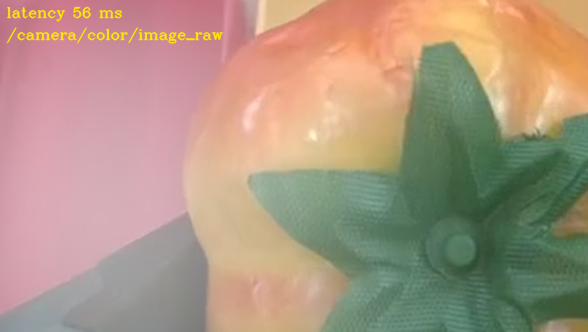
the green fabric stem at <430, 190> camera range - 7 centimeters.
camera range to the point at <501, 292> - 7 centimeters.
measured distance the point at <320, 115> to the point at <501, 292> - 3 centimeters.
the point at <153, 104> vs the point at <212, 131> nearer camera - The point at <212, 131>.
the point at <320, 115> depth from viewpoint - 7 centimeters.
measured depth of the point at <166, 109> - 27 centimeters.
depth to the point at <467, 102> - 7 centimeters.
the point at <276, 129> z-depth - 7 centimeters.
